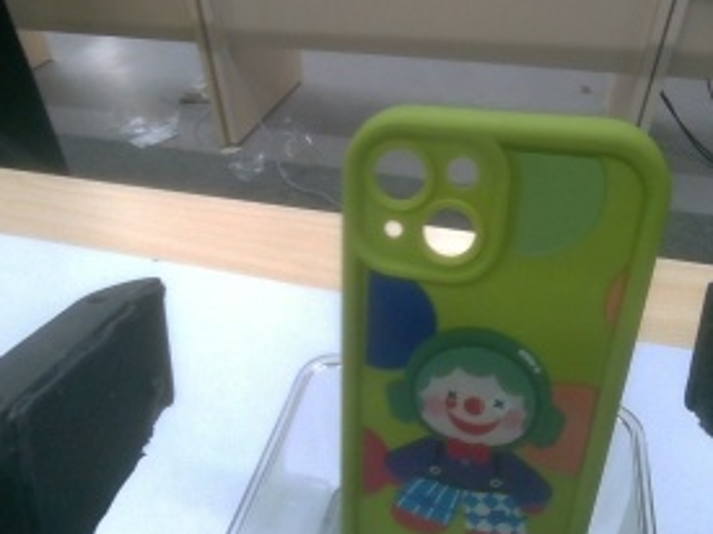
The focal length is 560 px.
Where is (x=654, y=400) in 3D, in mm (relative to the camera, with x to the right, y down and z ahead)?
(135, 61, 250)

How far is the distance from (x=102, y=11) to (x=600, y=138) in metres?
1.88

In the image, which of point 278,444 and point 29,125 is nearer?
point 278,444

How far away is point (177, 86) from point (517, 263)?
2.27m

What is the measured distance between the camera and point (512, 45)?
1374mm

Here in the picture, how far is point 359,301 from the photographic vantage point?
0.501ft

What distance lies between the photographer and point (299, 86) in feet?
7.01

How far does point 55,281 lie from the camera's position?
0.33 m

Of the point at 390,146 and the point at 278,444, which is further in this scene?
the point at 278,444

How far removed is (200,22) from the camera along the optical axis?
1.56 m

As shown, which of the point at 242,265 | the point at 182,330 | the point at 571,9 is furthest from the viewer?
the point at 571,9

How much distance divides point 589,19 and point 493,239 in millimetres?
1376

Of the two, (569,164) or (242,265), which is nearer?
(569,164)

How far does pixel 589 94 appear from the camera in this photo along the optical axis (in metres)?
2.00

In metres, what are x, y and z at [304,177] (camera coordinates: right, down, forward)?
(-0.147, -0.257, 1.626)

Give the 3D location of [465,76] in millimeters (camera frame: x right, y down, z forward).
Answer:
(426, -742, 2171)

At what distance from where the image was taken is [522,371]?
149mm

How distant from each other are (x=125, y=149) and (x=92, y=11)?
0.41 metres

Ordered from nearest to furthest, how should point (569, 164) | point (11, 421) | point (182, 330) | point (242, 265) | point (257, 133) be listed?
point (11, 421)
point (569, 164)
point (182, 330)
point (242, 265)
point (257, 133)

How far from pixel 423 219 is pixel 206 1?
5.307ft

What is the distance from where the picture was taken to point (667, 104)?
63.49 inches

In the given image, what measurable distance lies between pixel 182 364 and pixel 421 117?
0.638 feet

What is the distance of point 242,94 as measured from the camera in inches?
70.17
